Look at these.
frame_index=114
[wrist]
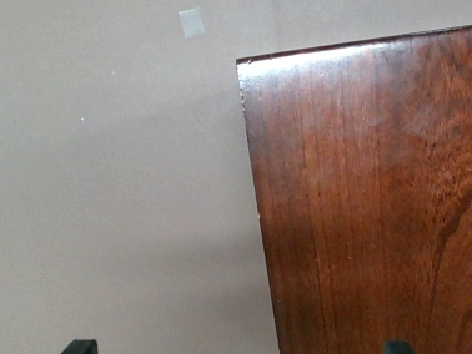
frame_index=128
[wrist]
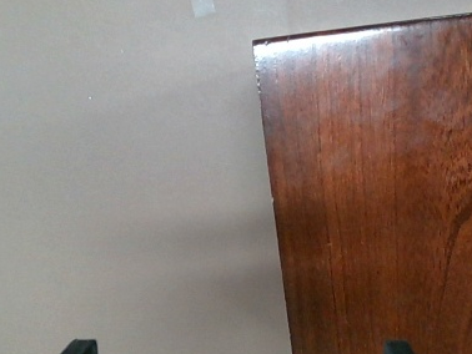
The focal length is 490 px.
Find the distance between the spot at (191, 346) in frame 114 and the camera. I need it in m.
Approximately 0.590 m

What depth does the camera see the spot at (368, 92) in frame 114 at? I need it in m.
Approximately 0.332 m

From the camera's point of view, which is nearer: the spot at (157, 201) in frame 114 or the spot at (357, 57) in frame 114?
The spot at (357, 57) in frame 114

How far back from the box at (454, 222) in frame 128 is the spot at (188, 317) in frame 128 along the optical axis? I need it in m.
Approximately 0.256 m

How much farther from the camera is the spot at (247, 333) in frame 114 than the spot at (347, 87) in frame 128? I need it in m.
0.251 m

